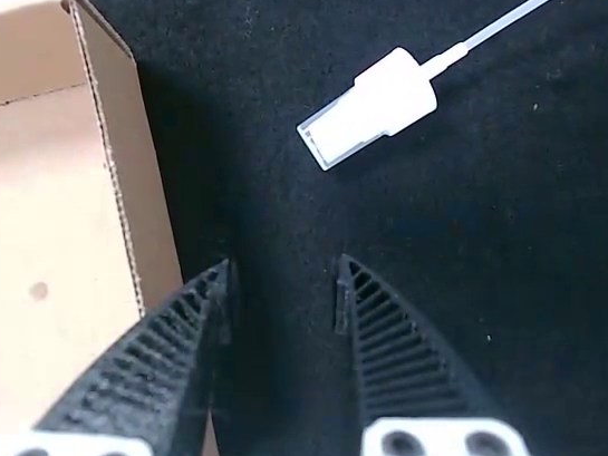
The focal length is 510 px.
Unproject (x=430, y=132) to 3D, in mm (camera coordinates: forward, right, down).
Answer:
(180, 44, -34)

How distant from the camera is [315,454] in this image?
0.568 ft

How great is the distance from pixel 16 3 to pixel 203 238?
9.1 cm

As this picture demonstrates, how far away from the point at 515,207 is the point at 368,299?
8.4cm

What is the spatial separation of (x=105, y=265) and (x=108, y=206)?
0.070 feet

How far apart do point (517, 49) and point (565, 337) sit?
10.0cm

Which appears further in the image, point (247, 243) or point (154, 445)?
point (247, 243)

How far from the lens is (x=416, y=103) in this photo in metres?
0.160

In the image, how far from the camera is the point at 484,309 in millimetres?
174

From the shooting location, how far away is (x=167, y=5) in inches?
7.47

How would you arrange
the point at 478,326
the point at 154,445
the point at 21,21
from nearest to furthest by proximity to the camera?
the point at 154,445 → the point at 21,21 → the point at 478,326

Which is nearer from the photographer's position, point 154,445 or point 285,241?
point 154,445

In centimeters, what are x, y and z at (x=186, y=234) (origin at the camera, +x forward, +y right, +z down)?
(18.2, -4.3, 0.2)

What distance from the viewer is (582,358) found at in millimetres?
171

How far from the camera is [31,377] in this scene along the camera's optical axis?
0.176m

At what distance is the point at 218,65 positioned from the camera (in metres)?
0.187

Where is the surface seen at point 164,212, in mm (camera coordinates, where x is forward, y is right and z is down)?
(171, -48, -5)

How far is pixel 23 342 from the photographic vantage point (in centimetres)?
17.7

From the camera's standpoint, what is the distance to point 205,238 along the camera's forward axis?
7.14 inches

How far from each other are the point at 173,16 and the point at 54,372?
0.452ft

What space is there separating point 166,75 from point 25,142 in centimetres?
5.8

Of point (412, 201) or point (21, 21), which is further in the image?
point (412, 201)

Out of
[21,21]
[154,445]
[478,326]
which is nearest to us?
[154,445]
